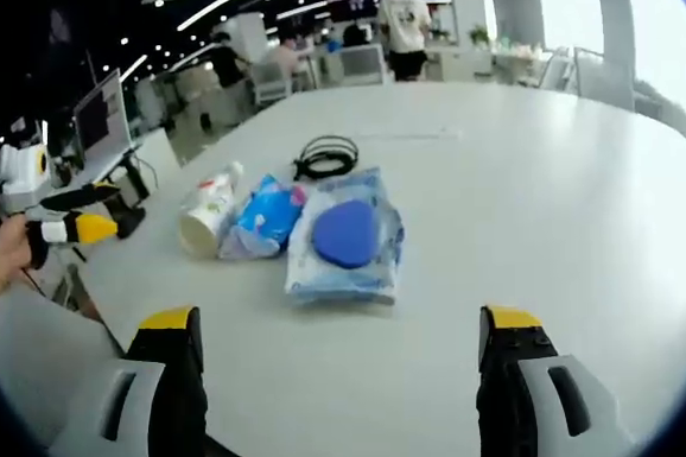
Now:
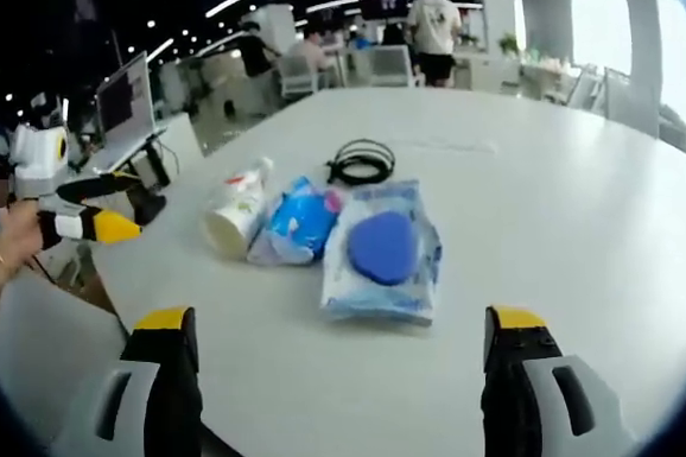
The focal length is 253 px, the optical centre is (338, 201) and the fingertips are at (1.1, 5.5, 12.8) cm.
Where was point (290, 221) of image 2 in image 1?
[256, 216]
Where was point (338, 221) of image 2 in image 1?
[303, 213]
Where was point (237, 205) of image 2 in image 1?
[207, 206]
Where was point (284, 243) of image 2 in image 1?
[251, 238]
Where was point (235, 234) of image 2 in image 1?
[206, 233]
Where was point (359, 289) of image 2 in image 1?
[323, 273]
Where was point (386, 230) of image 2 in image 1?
[349, 218]
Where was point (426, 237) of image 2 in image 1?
[388, 221]
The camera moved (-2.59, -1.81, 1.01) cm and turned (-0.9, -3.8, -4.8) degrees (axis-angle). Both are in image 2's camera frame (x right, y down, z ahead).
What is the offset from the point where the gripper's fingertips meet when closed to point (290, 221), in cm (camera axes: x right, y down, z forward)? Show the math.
In image 1: (256, 216)
Lens distortion: too large to triangulate
Depth ≈ 30.5 cm
Right of the camera = (x - centre x) · depth / focal length = (290 - 338) · 30.5 / 253 = -5.8 cm
Down from the camera = (y - centre y) · depth / focal length = (221 - 201) · 30.5 / 253 = 2.4 cm
Offset = (right, down, depth) - fingertips = (-5.8, 2.4, 30.5) - (1.1, 5.5, 12.8) = (-6.9, -3.1, 17.7) cm
Between the fingers? no
